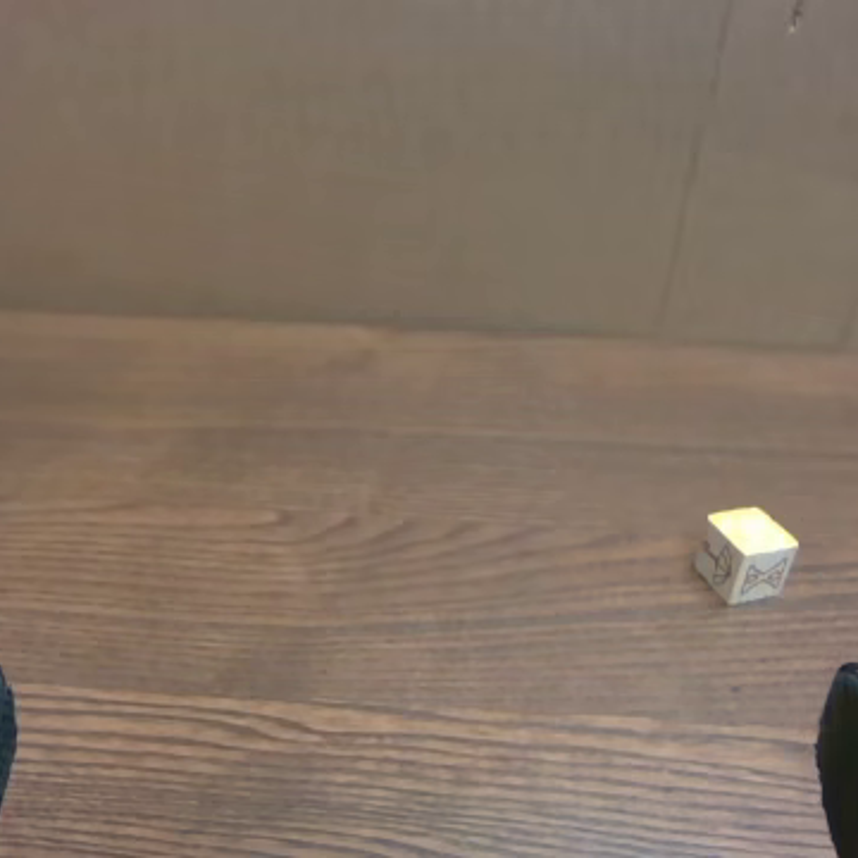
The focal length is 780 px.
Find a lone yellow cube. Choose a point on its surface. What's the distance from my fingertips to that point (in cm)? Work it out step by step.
Where the fingertips would meet: at (398, 704), depth ~ 9.5 cm
Lone yellow cube: at (749, 554), depth ~ 33.1 cm
Forward = object depth - fingertip depth = 33.1 - 9.5 = 23.6 cm
Right of the fingertips ~ 14.8 cm
Down from the fingertips ~ 1.9 cm
Distance = sqrt(forward**2 + right**2 + down**2) = sqrt(23.6**2 + 14.8**2 + 1.9**2) = 27.9 cm
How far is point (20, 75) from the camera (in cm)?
52.9
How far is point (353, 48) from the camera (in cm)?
51.1
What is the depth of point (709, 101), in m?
0.516
